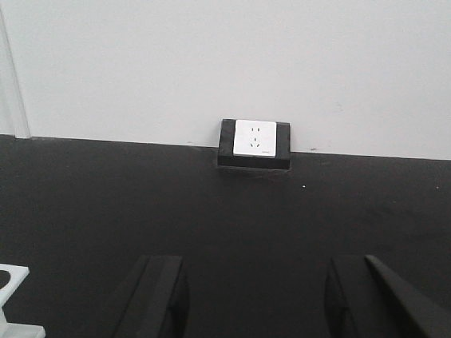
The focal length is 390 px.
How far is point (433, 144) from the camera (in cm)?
85.8
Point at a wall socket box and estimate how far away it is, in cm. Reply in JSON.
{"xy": [251, 143], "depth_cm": 80.2}
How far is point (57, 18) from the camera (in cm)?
75.8
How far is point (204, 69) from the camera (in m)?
0.80
